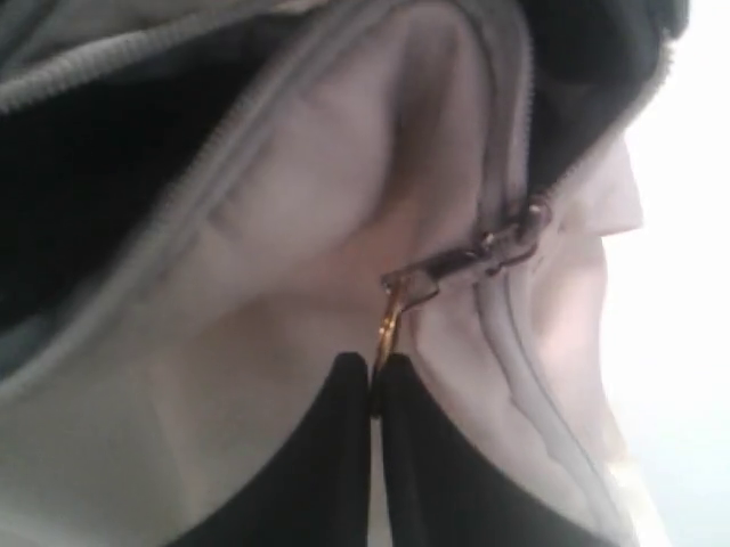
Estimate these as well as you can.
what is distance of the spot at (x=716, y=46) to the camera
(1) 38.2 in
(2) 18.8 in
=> (2)
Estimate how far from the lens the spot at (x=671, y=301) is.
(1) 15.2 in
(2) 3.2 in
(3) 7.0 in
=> (1)
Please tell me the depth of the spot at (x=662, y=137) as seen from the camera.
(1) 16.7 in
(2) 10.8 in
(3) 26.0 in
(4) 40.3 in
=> (1)
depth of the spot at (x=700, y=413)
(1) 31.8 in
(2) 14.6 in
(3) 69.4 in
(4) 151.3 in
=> (2)
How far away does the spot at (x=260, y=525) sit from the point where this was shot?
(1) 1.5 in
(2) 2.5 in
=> (2)
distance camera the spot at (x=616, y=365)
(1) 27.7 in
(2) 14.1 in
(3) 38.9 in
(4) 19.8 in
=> (2)
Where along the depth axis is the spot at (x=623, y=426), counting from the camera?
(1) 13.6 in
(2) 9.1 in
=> (1)
